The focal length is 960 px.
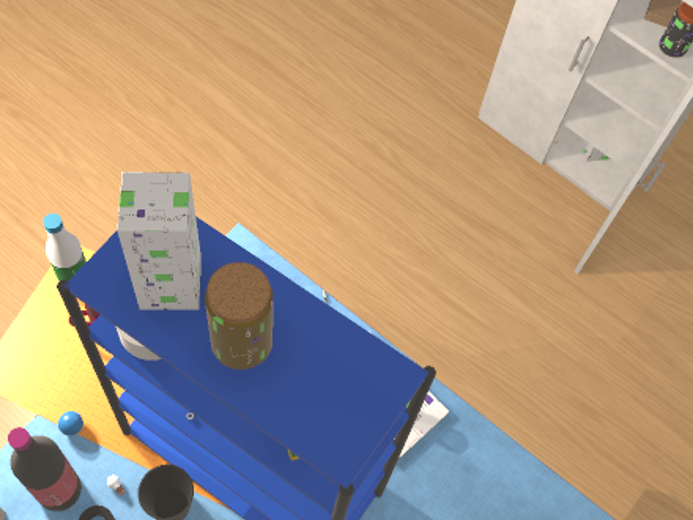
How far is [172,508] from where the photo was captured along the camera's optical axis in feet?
5.303

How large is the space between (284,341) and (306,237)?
1748mm

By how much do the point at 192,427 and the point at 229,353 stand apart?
0.347 m

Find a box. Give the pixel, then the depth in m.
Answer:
(161,238), 0.991 m

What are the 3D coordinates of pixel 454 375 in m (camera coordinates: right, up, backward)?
(0.305, -0.328, -2.710)

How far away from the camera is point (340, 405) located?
3.641ft

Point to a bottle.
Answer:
[43,470]

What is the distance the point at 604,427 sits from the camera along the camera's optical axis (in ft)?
8.768

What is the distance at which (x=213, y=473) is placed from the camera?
1496mm

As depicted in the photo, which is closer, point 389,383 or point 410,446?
point 389,383

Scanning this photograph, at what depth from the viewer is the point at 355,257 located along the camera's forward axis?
2861 mm

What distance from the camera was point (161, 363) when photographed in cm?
126.9

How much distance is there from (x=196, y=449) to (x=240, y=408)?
0.448 m

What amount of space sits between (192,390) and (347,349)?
9.50 inches

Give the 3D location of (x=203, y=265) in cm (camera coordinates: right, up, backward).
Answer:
(-17.7, -0.7, -118.0)

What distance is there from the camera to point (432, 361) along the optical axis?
2.725 metres

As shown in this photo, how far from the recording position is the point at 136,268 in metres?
1.050
